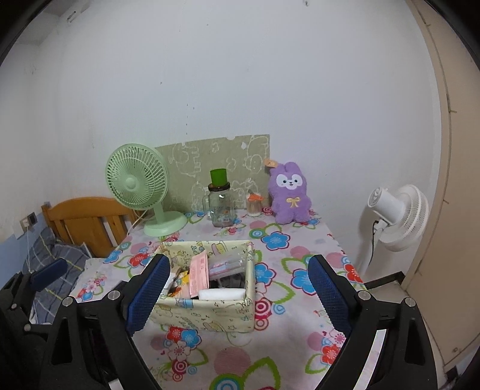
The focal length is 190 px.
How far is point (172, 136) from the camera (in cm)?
63.0
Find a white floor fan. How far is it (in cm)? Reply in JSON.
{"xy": [396, 216], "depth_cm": 52.0}
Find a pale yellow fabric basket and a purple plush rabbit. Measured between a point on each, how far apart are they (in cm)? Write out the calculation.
Pale yellow fabric basket: pixel (207, 315), depth ≈ 24.0 cm
Purple plush rabbit: pixel (289, 193), depth ≈ 57.7 cm
Difference across the image ≈ 29.2 cm
Depth difference = 57.7 - 24.0 = 33.7 cm
Straight-line distance = √(difference across the image² + depth difference²) = √(29.2² + 33.7²) = 44.6 cm
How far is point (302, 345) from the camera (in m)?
0.220
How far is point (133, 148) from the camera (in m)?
0.435
